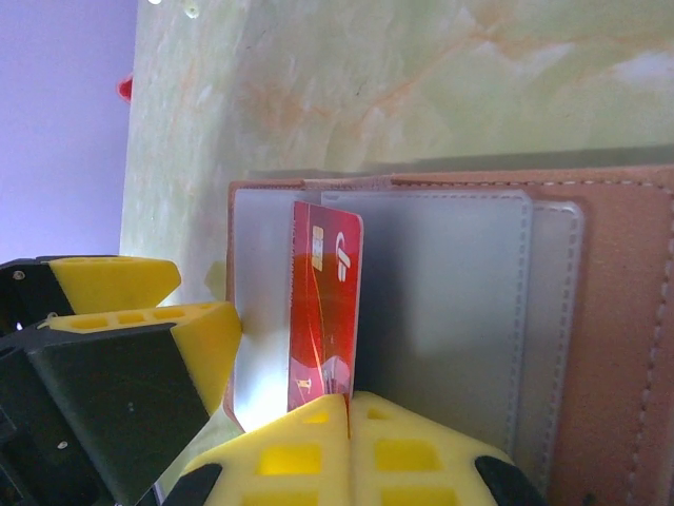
| open reddish-brown card holder pixel | (621,348) |
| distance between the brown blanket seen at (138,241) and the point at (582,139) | not in frame |
